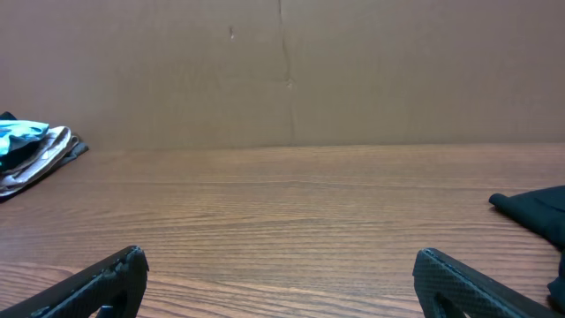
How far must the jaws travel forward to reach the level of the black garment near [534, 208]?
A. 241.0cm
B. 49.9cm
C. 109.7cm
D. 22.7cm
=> D. 22.7cm
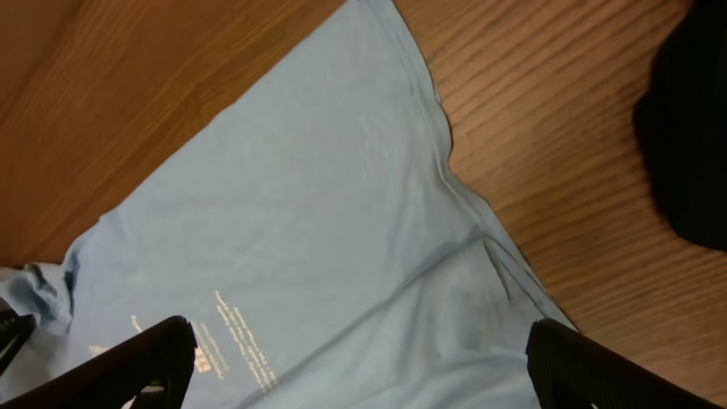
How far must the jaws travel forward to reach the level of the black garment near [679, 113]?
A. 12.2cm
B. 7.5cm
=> A. 12.2cm
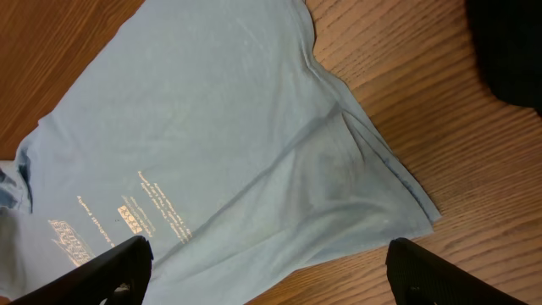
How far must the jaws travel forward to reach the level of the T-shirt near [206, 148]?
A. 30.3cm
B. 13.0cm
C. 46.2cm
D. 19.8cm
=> D. 19.8cm
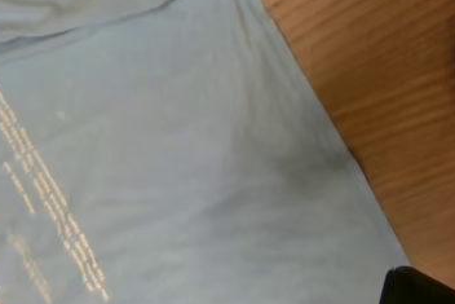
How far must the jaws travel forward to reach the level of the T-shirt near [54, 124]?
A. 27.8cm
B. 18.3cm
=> A. 27.8cm
